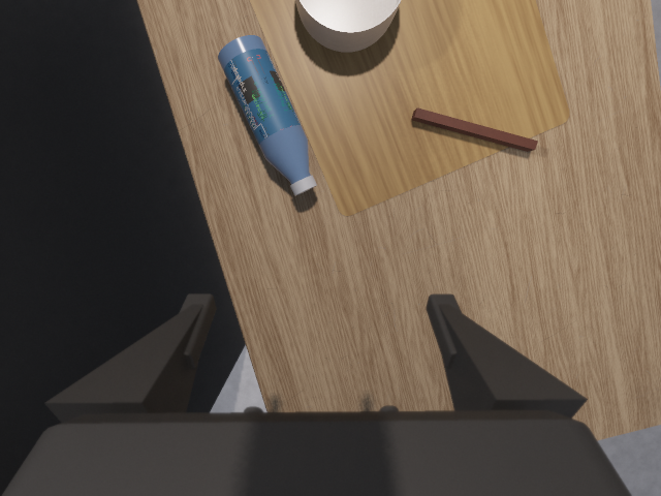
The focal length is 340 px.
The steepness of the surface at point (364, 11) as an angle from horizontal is 0 deg.
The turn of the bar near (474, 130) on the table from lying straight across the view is 14 deg.
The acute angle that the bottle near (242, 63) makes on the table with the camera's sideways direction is 65 deg.
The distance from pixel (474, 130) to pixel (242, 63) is 11.0 inches.
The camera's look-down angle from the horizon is 82 deg.
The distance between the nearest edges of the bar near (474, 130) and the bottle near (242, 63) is 5.2 inches.
